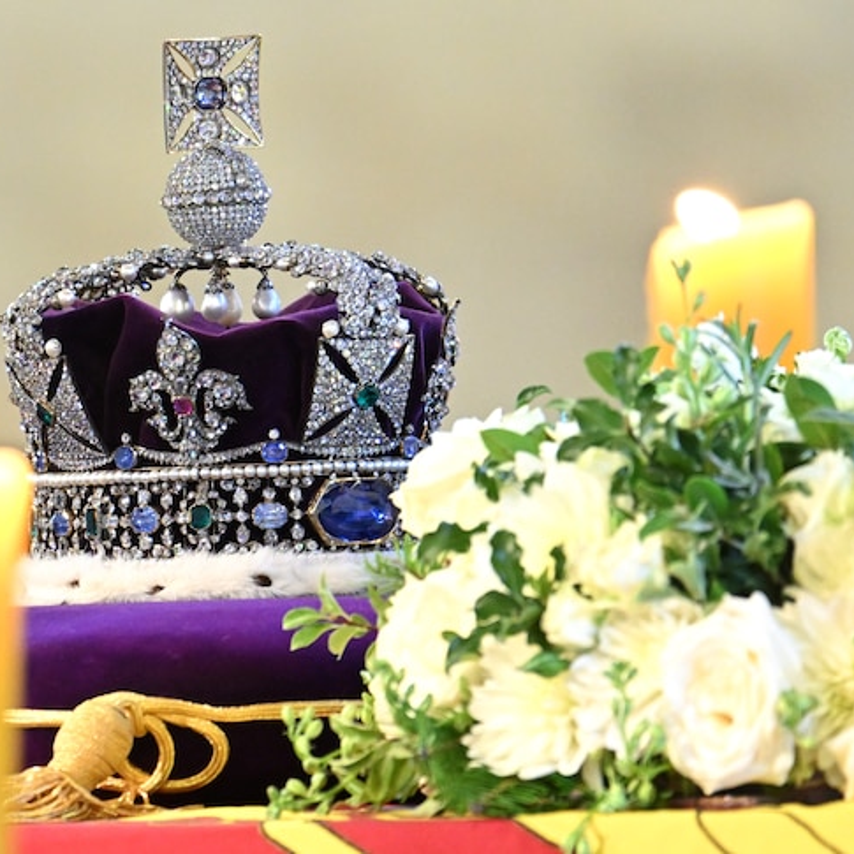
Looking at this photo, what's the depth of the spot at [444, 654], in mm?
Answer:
Approximately 1357 millimetres.
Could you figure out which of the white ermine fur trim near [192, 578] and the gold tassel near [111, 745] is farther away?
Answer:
The white ermine fur trim is further.
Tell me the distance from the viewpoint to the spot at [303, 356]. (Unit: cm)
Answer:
That's 190.1 centimetres.
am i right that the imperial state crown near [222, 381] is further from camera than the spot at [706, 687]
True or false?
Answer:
true
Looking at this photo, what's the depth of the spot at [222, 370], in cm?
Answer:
Somewhere near 189.1 centimetres.
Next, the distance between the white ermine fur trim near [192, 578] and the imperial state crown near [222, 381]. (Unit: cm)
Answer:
It's about 12.4 centimetres.
